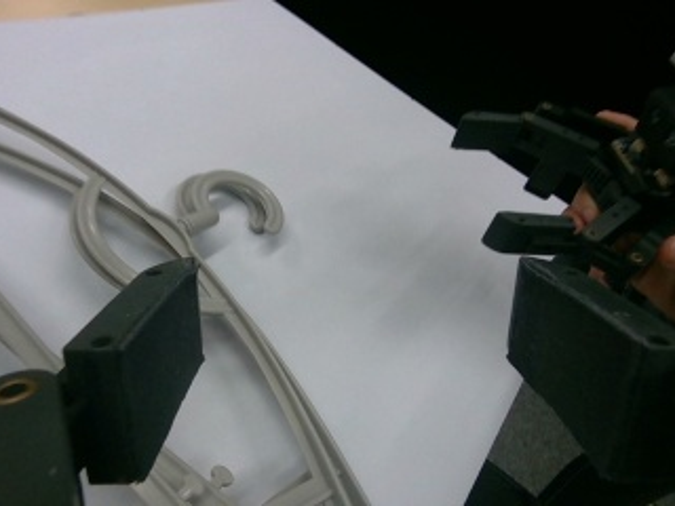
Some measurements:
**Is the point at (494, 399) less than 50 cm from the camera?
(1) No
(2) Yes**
2

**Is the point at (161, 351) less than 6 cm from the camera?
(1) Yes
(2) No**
2

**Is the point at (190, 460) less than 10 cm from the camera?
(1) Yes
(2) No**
2

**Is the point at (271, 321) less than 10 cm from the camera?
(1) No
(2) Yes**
1

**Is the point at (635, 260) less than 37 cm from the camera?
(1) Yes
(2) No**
1

